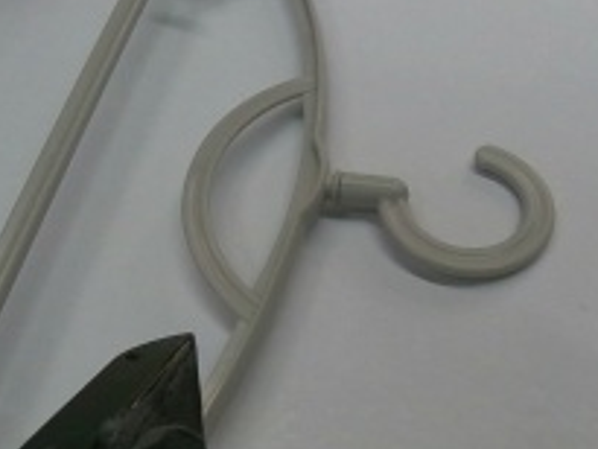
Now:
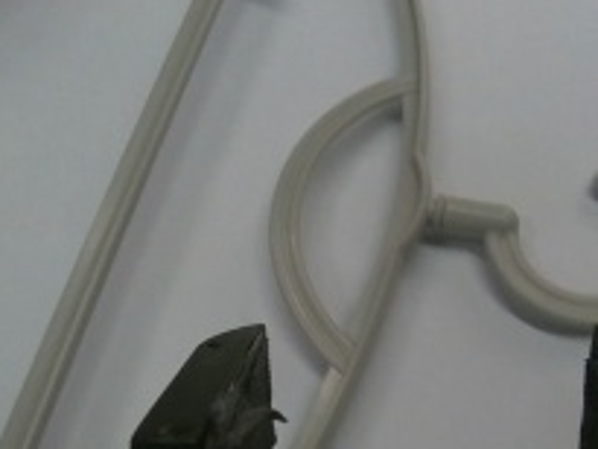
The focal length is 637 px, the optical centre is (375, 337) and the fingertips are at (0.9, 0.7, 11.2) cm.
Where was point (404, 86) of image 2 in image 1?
[304, 86]
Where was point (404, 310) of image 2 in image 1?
[307, 273]
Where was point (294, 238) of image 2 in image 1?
[206, 220]
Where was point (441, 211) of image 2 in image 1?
[338, 184]
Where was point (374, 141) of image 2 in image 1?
[280, 135]
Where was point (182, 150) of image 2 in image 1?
[99, 151]
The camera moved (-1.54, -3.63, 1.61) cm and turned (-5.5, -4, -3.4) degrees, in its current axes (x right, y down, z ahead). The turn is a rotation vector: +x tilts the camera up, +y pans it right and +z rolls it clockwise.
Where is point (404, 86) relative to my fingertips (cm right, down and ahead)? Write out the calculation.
Same point in image 1: (304, 86)
Lens distortion: small
Corrected for the turn = (304, 86) rotated by (5.5, 4, 3.4) degrees = (364, 11)
Shift in y = 11 - 86 = -75 px
Pixels from centre = 11 - 337 = -326 px
Depth = (focal length · move down - pixels from centre · move ahead) / shift = (637 · (-3.63) - (-326) · 1.61) / (-75) = (-2312.31 - (-524.86)) / (-75) = -1787.45 / (-75) = 23.8 cm
Right of the camera = (x - centre x) · depth / focal length = (404 - 375) · 23.8 / 637 = 1.1 cm
Down from the camera = (y - centre y) · depth / focal length = (86 - 337) · 23.8 / 637 = -9.4 cm
From the fingertips = (right, down, depth) - fingertips = (1.1, -9.4, 23.8) - (0.9, 0.7, 11.2) = (0.2, -10.1, 12.6) cm
Would closing now pinch that exact spot? no
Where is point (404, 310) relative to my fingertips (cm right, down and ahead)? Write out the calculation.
Same point in image 1: (307, 273)
Lens distortion: small
Corrected for the turn = (307, 273) rotated by (5.5, 4, 3.4) degrees = (357, 208)
Shift in y = 208 - 310 = -102 px
Pixels from centre = 208 - 337 = -129 px
Depth = (focal length · move down - pixels from centre · move ahead) / shift = (637 · (-3.63) - (-129) · 1.61) / (-102) = (-2312.31 - (-207.69)) / (-102) = -2104.62 / (-102) = 20.6 cm
Right of the camera = (x - centre x) · depth / focal length = (404 - 375) · 20.6 / 637 = 0.9 cm
Down from the camera = (y - centre y) · depth / focal length = (310 - 337) · 20.6 / 637 = -0.9 cm
From the fingertips = (right, down, depth) - fingertips = (0.9, -0.9, 20.6) - (0.9, 0.7, 11.2) = (0.0, -1.6, 9.4) cm
Would closing now pinch that exact spot? no
